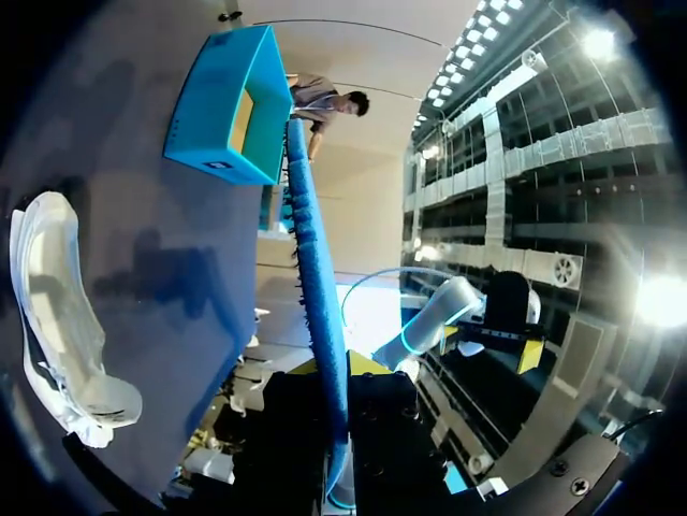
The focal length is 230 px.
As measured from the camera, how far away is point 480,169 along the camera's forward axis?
3873mm

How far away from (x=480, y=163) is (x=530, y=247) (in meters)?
2.089

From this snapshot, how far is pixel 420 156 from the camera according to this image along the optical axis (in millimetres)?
5931

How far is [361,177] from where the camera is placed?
8.056ft

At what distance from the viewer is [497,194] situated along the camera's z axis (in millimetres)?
3537

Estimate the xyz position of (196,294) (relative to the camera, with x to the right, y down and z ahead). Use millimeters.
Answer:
(-356, 76, 476)

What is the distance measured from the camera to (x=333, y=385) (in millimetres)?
66

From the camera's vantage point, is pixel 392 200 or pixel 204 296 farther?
pixel 392 200

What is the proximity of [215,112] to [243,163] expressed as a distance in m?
0.126

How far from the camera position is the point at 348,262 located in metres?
2.399

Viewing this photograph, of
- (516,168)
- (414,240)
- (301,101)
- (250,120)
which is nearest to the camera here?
(250,120)

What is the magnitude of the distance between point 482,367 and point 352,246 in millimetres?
4056

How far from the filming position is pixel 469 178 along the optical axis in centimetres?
423.3

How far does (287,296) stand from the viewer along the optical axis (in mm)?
2226

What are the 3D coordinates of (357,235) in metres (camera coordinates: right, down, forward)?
(0.178, -0.291, 2.419)

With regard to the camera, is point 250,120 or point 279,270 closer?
point 250,120

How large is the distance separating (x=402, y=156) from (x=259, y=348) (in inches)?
108.25
